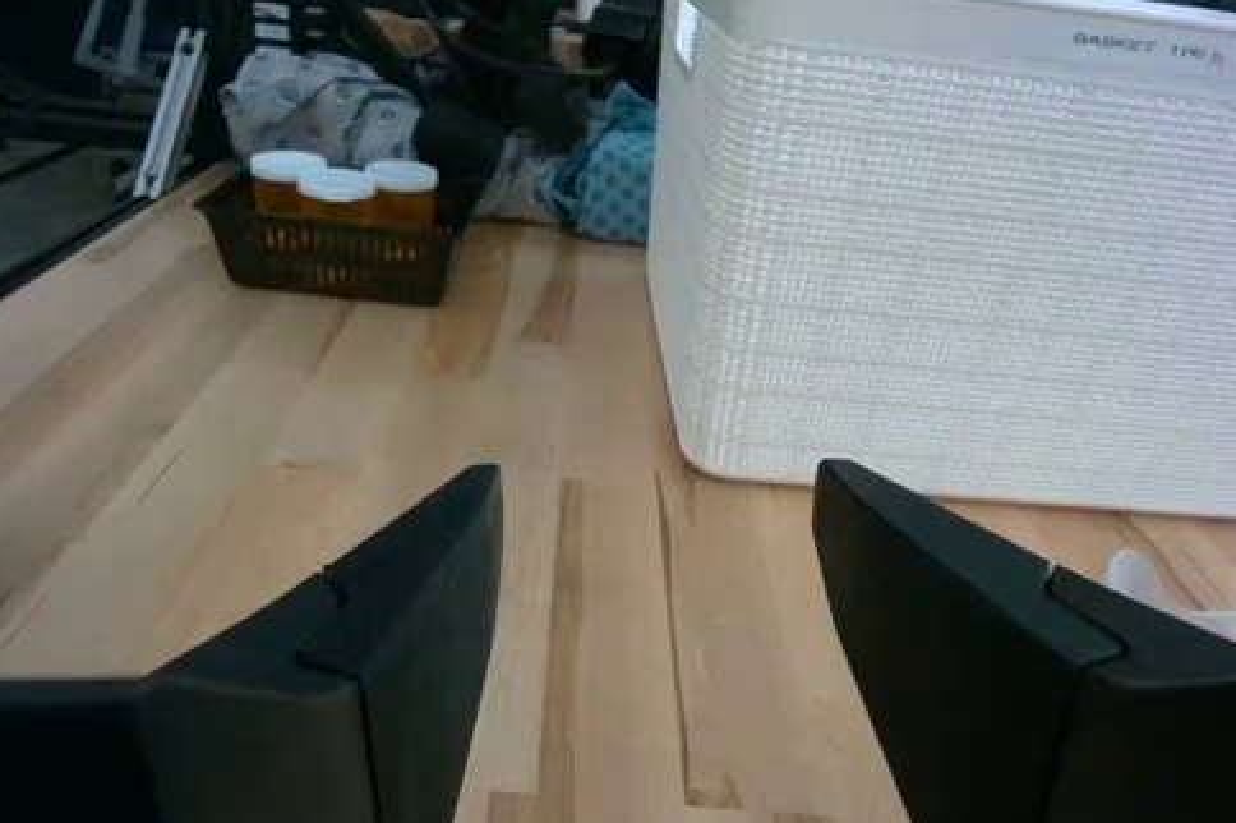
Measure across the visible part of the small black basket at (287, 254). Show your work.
Physical size ≈ 14.0 cm
Opposite edges: (214, 233), (456, 245)
Size in pixels = √((456 - 214)² + (245 - 233)²) = 242 px
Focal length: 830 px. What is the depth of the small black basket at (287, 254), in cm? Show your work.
Depth = focal length · physical size / size in pixels = 830 · 14.0 / 242 = 48.0 cm
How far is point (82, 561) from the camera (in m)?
0.301
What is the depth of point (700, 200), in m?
0.340
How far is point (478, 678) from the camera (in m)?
0.092
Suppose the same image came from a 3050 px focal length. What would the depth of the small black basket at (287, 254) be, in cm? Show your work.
Depth = focal length · physical size / size in pixels = 3050 · 14.0 / 242 = 176.4 cm
